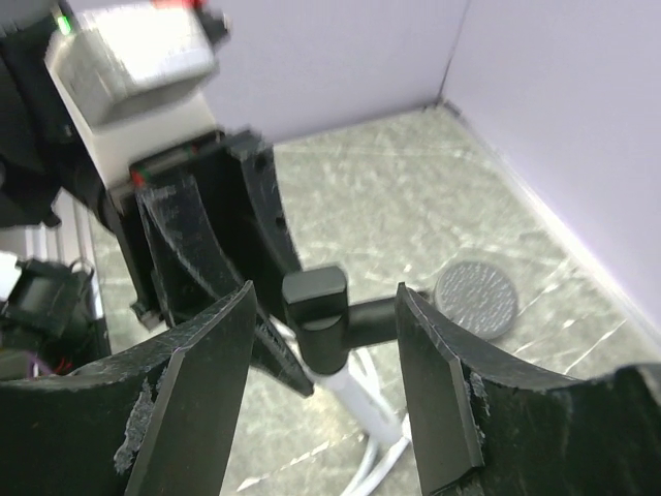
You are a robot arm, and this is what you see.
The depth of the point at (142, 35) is 12.8 cm.
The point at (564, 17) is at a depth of 59.2 cm.
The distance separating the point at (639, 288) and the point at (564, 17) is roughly 42.7 cm.
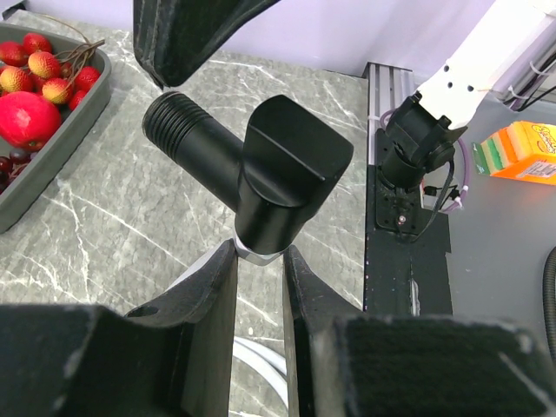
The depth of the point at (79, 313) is 3.4 cm.
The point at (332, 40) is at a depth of 67.1 cm.
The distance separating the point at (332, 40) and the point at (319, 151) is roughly 68.5 cm.
